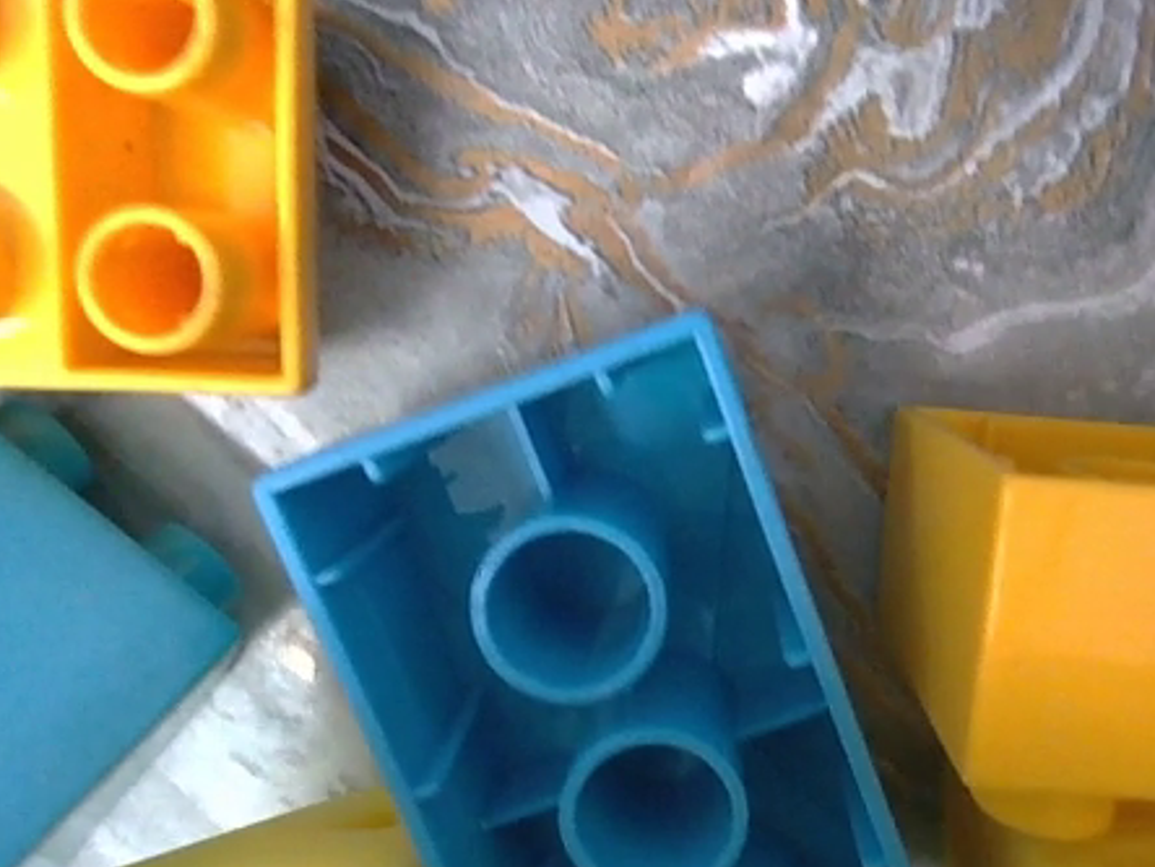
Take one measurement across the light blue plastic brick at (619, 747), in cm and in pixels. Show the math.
True span ≈ 3.0 cm
Edges: (410, 823), (835, 669)
Apparent span = √((835 - 410)² + (823 - 669)²) = 452 px
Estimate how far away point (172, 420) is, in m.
0.088
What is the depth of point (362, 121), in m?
0.085
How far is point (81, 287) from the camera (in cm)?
6.5
